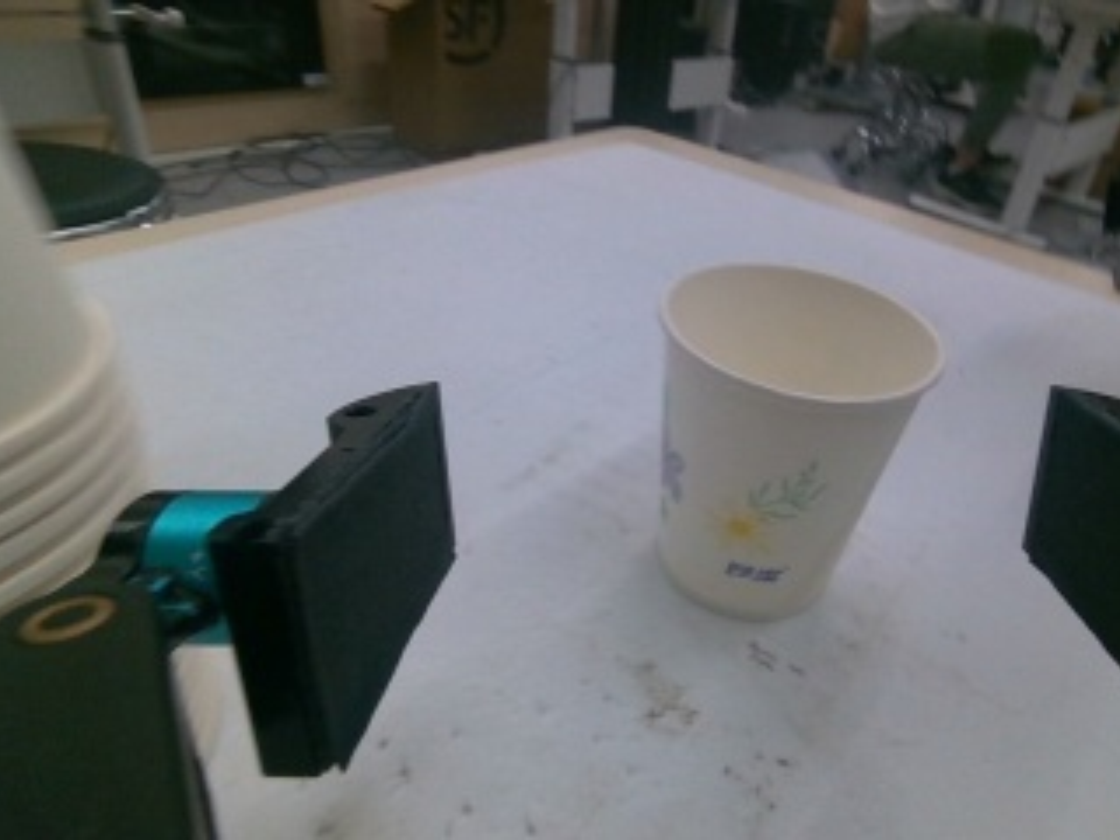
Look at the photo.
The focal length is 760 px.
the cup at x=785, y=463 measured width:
2.3 inches.
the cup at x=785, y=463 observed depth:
7.0 inches.
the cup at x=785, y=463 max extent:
3.8 inches.
